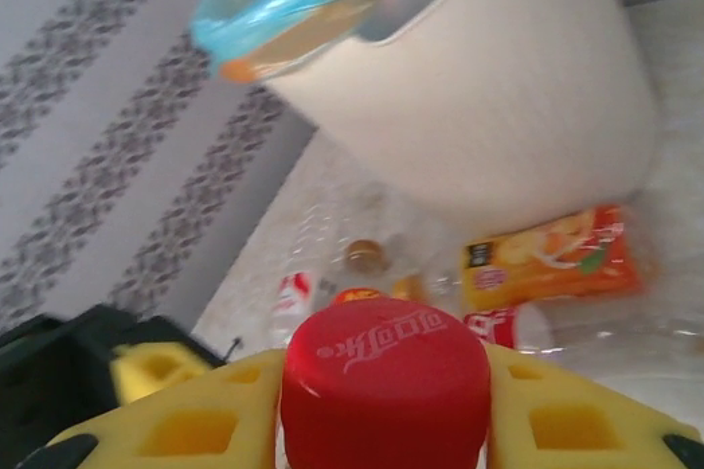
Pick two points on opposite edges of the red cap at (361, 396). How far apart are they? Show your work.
Actual size ≈ 3.1 cm
Opposite edges: (281, 396), (489, 396)
Apparent size = 489 - 281 = 208 px
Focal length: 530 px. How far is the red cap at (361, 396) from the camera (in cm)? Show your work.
Distance = focal length × actual size / apparent size = 530 × 3.1 / 208 = 7.9 cm
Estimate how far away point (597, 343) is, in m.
0.364
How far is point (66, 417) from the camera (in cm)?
17.8
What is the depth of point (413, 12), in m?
0.278
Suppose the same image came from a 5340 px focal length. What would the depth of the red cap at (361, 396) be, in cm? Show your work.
Distance = focal length × actual size / apparent size = 5340 × 3.1 / 208 = 79.6 cm
